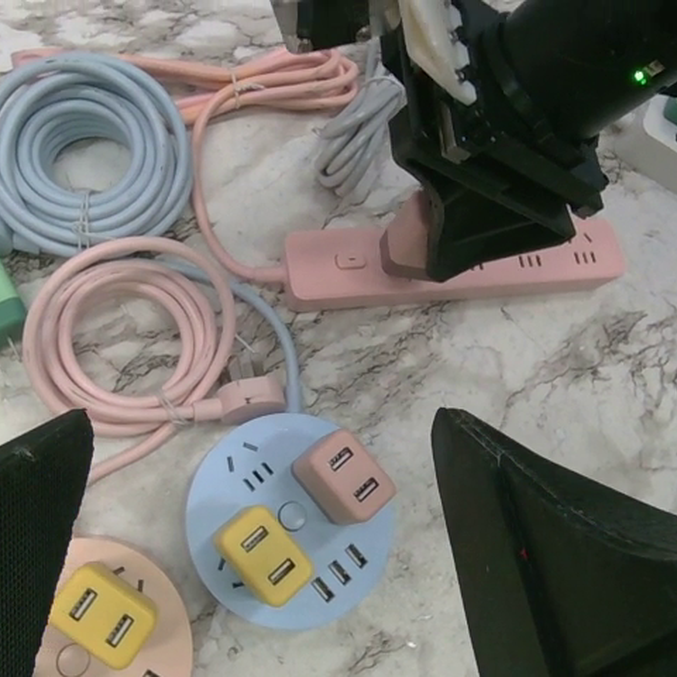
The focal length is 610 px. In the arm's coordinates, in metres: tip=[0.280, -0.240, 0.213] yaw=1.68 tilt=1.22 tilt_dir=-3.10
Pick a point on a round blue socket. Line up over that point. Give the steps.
Round blue socket: pixel (243, 476)
Going straight down, the gripper lands at: (210, 492)
Offset right in the picture ≈ 0.017 m
Offset up in the picture ≈ 0.008 m
Picture right, in the arm's axes = (cos(yaw), sin(yaw)) = (cos(1.68), sin(1.68)) = (-0.109, 0.994)
Picture up, in the arm's axes = (-sin(yaw), cos(yaw)) = (-0.994, -0.109)
Move = offset right × picture right + offset up × picture up = 0.017 × (-0.109, 0.994) + 0.008 × (-0.994, -0.109) = (-0.010, 0.016) m
New position = tip + move = (0.280, -0.240) + (-0.010, 0.016) = (0.270, -0.224) m
Length of the move = √((-0.010)² + 0.016²) = 0.019 m
Lined up to begin with (within 0.02 m)? 0.019 < 0.02, so yes
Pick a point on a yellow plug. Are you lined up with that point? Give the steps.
Yellow plug: pixel (258, 549)
Going straight down, the gripper lands at: (210, 492)
Offset right in the picture ≈ 0.019 m
Offset up in the picture ≈ -0.028 m
Picture right, in the arm's axes = (cos(yaw), sin(yaw)) = (cos(1.68), sin(1.68)) = (-0.109, 0.994)
Picture up, in the arm's axes = (-sin(yaw), cos(yaw)) = (-0.994, -0.109)
Move = offset right × picture right + offset up × picture up = 0.019 × (-0.109, 0.994) + (-0.028) × (-0.994, -0.109) = (0.026, 0.022) m
New position = tip + move = (0.280, -0.240) + (0.026, 0.022) = (0.306, -0.218) m
Length of the move = √(0.026² + 0.022²) = 0.034 m
Lined up (within 0.02 m)? 0.034 ≥ 0.02, so no
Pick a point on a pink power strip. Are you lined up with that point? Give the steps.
Pink power strip: pixel (337, 281)
Going straight down, the gripper lands at: (210, 492)
Offset right in the picture ≈ 0.070 m
Offset up in the picture ≈ 0.121 m
Picture right, in the arm's axes = (cos(yaw), sin(yaw)) = (cos(1.68), sin(1.68)) = (-0.109, 0.994)
Picture up, in the arm's axes = (-sin(yaw), cos(yaw)) = (-0.994, -0.109)
Move = offset right × picture right + offset up × picture up = 0.070 × (-0.109, 0.994) + 0.121 × (-0.994, -0.109) = (-0.128, 0.056) m
New position = tip + move = (0.280, -0.240) + (-0.128, 0.056) = (0.152, -0.184) m
Length of the move = √((-0.128)² + 0.056²) = 0.140 m
Lined up (within 0.02 m)? 0.140 ≥ 0.02, so no
